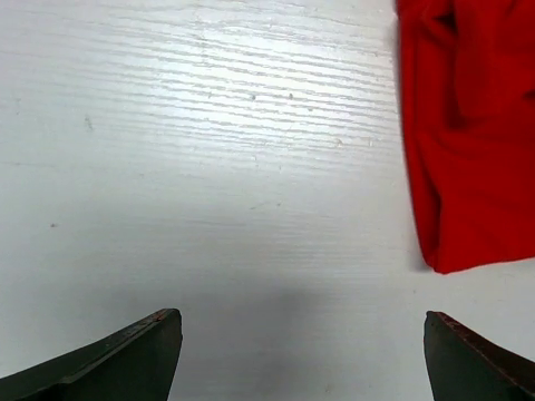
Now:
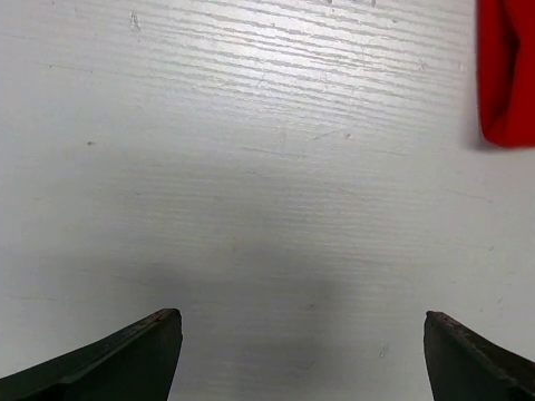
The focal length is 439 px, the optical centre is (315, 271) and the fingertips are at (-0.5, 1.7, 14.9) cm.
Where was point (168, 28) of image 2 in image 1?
[118, 127]
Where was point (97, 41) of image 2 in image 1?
[57, 141]
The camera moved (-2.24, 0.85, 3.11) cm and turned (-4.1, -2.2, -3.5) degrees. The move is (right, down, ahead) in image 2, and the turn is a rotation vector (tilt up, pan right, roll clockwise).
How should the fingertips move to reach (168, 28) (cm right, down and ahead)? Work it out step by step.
In image 1: (118, 127)
Lens distortion: small
Corrected for the turn = (118, 127) rotated by (4.1, 2.2, 3.5) degrees = (143, 82)
Shift in y = 82 − 28 = 54 px
Pixels from centre = 82 − 271 = -189 px
Depth = (focal length × move down − pixels from centre × move ahead) / shift = (439 × 0.85 − (-189) × 3.11) / 54 = (373.15 − (-587.79)) / 54 = 960.94 / 54 = 17.8 cm
Right of the camera ≈ -6.0 cm
Down from the camera ≈ -10.0 cm
Offset = (right, down, depth) − fingertips = (-6.0, -10.0, 17.8) − (-0.5, 1.7, 14.9) = (-5.5, -11.7, 2.9) cm
Between the fingers? no
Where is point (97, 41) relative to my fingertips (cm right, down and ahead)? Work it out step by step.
In image 1: (57, 141)
Lens distortion: small
Corrected for the turn = (57, 141) rotated by (4.1, 2.2, 3.5) degrees = (82, 94)
Shift in y = 94 − 41 = 53 px
Pixels from centre = 94 − 271 = -177 px
Depth = (focal length × move down − pixels from centre × move ahead) / shift = (439 × 0.85 − (-177) × 3.11) / 53 = (373.15 − (-550.47)) / 53 = 923.62 / 53 = 17.4 cm
Right of the camera ≈ -8.8 cm
Down from the camera ≈ -9.2 cm
Offset = (right, down, depth) − fingertips = (-8.8, -9.2, 17.4) − (-0.5, 1.7, 14.9) = (-8.3, -10.9, 2.5) cm
Between the fingers? no
